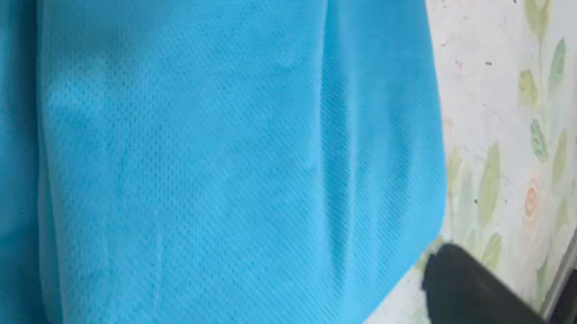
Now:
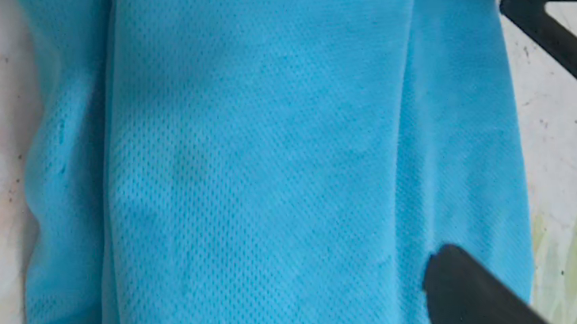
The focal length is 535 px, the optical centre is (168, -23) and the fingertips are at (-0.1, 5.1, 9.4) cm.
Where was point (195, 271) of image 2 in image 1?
[129, 175]
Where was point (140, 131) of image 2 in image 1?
[70, 37]
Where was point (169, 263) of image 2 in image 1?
[103, 166]
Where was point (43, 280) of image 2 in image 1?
out of view
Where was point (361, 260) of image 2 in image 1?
[288, 166]
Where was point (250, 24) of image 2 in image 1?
out of view
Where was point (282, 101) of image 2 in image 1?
[212, 13]
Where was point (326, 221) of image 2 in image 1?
[255, 129]
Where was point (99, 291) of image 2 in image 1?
[35, 209]
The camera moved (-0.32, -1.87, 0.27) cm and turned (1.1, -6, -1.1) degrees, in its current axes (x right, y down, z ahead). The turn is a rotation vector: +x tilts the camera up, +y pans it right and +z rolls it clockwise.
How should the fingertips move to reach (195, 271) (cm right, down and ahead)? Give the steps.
Same point in image 1: (129, 175)
Lens distortion: small
Corrected for the turn = (129, 175) rotated by (-1.1, 6, 1.1) degrees = (181, 186)
Disparity in y = 186 - 271 = -85 px
Pixels from centre = 186 - (-23) = 209 px
Depth = (focal length * move down - pixels from centre * move ahead) / disparity = (535 * (-1.87) - 209 * 0.27) / (-85) = (-1000.45 - 56.43) / (-85) = -1056.88 / (-85) = 12.4 cm
Right of the camera ≈ 0.6 cm
Down from the camera ≈ 6.3 cm
Offset = (right, down, depth) - fingertips = (0.6, 6.3, 12.4) - (-0.1, 5.1, 9.4) = (0.7, 1.2, 3.0) cm
If I closed now, would that point be between the fingertips? no
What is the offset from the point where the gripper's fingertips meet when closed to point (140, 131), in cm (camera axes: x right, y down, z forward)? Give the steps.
Same point in image 1: (70, 37)
Lens distortion: small
Corrected for the turn = (70, 37) rotated by (-1.1, 6, 1.1) degrees = (126, 45)
Disparity in y = 45 - 131 = -86 px
Pixels from centre = 45 - (-23) = 68 px
Depth = (focal length * move down - pixels from centre * move ahead) / disparity = (535 * (-1.87) - 68 * 0.27) / (-86) = (-1000.45 - 18.36) / (-86) = -1018.81 / (-86) = 11.8 cm
Right of the camera ≈ -0.6 cm
Down from the camera ≈ 3.2 cm
Offset = (right, down, depth) - fingertips = (-0.6, 3.2, 11.8) - (-0.1, 5.1, 9.4) = (-0.5, -1.9, 2.4) cm
If I closed now, would that point be between the fingertips? no
